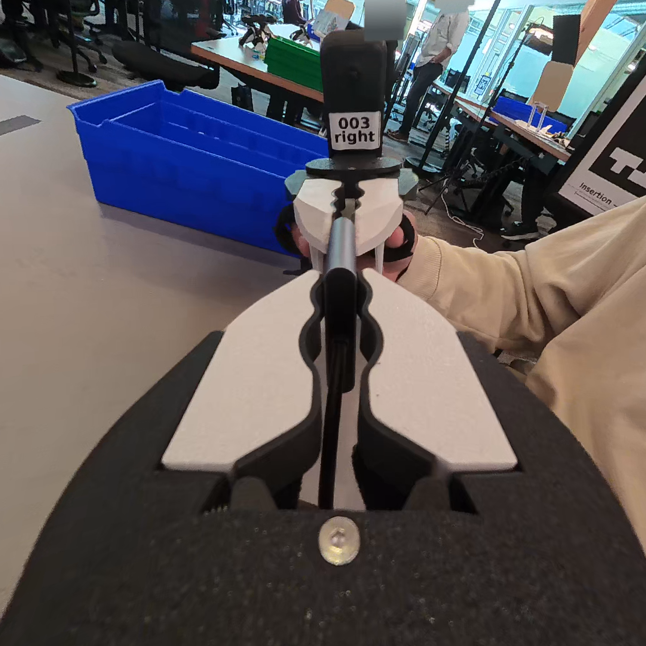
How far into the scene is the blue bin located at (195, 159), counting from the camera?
36.1 cm
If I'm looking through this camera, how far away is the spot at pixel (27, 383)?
24.9 cm
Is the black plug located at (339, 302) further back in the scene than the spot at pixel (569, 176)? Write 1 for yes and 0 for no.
0
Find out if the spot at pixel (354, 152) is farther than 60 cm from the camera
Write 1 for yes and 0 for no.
0
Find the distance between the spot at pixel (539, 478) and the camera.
6.0 cm
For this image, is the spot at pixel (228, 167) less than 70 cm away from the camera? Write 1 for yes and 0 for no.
1
